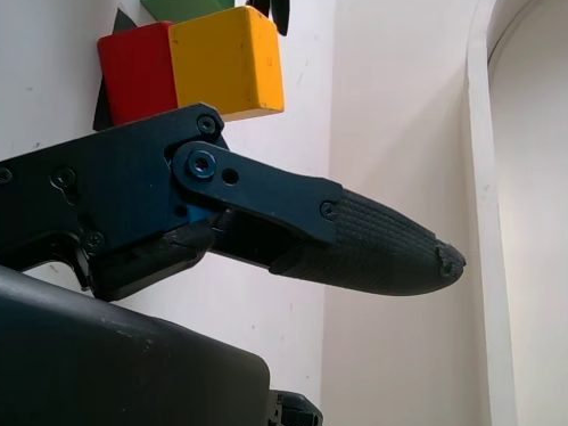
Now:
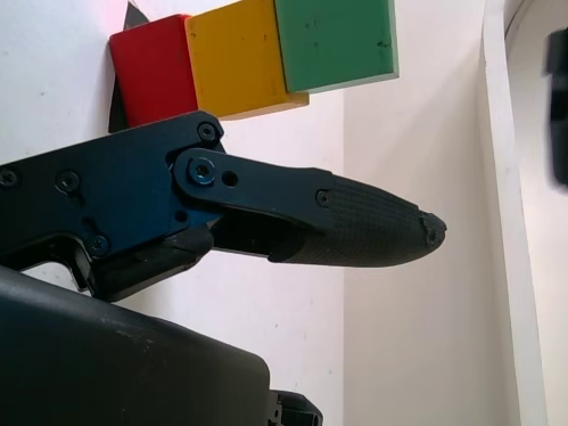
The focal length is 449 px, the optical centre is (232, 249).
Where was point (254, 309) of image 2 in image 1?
[232, 309]
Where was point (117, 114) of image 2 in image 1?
[103, 113]
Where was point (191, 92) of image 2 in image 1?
[173, 95]
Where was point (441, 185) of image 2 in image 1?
[423, 199]
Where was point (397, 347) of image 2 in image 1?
[375, 356]
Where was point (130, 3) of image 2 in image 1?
[119, 10]
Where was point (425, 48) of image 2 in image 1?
[413, 66]
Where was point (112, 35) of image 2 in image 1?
[100, 38]
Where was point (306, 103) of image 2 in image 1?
[281, 109]
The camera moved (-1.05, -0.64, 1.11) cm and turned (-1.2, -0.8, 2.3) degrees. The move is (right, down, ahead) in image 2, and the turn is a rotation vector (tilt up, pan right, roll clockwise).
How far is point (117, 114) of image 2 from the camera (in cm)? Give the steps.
Match in image 1: (103, 113)
Lens distortion: small
Without the rotation = (103, 113) rotated by (1.2, 0.8, -2.3) degrees = (103, 108)
Shift in x = 103 - 117 = -14 px
Pixels from centre = 103 - 232 = -129 px
Depth = (focal length · move right - pixels from centre · move ahead) / shift = (449 · (-1.05) - (-129) · 1.11) / (-14) = (-471.45 - (-143.19)) / (-14) = -328.26 / (-14) = 23.4 cm
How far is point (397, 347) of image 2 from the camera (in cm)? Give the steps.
Match in image 1: (375, 356)
Lens distortion: small
Without the rotation = (375, 356) rotated by (1.2, 0.8, -2.3) degrees = (385, 341)
Shift in x = 385 - 397 = -12 px
Pixels from centre = 385 - 232 = 153 px
Depth = (focal length · move right - pixels from centre · move ahead) / shift = (449 · (-1.05) - 153 · 1.11) / (-12) = (-471.45 - 169.83) / (-12) = -641.28 / (-12) = 53.4 cm
